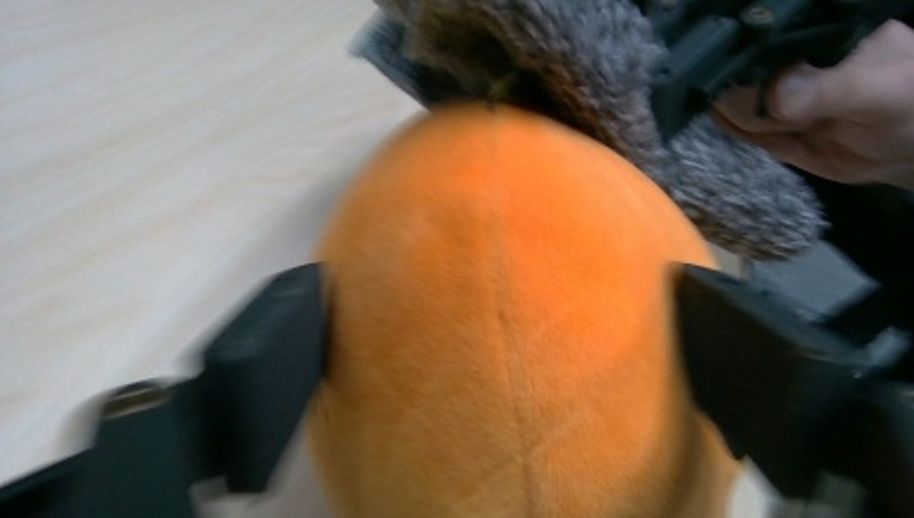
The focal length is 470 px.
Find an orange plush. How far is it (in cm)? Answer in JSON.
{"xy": [503, 406], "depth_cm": 6.9}
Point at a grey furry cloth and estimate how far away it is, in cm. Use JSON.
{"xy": [563, 55], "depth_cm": 9.9}
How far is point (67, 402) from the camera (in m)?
0.140
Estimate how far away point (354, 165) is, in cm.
25.1
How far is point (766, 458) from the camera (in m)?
0.067
